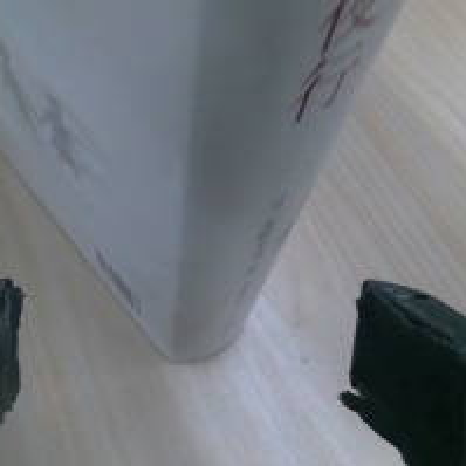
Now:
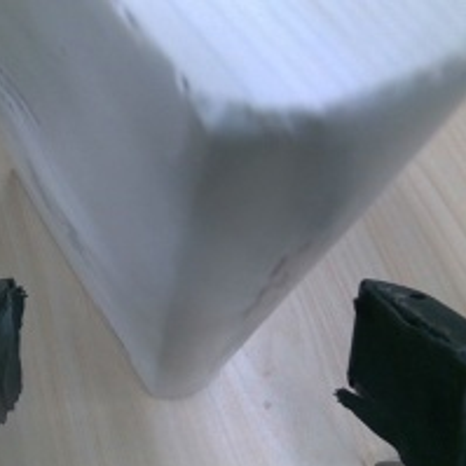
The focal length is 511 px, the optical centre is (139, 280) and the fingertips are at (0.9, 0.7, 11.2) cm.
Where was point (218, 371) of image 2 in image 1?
[242, 327]
